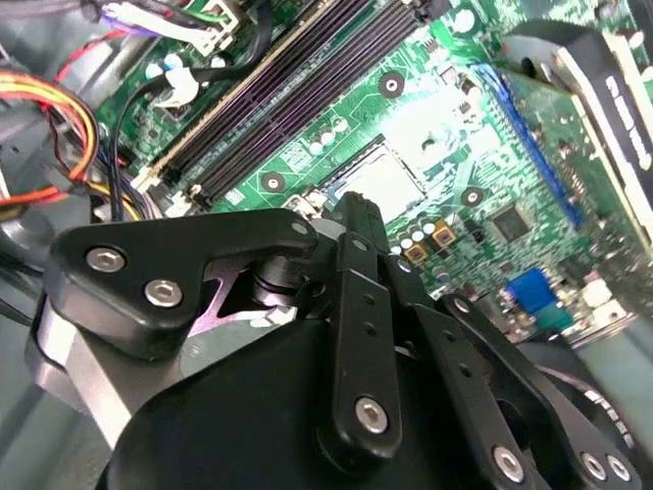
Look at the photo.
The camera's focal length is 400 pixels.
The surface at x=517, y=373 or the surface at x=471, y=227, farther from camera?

surface at x=471, y=227

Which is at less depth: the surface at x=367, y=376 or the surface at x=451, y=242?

surface at x=367, y=376

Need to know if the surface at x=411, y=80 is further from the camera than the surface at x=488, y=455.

Yes.

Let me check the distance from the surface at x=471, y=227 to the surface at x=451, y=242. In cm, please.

1.4

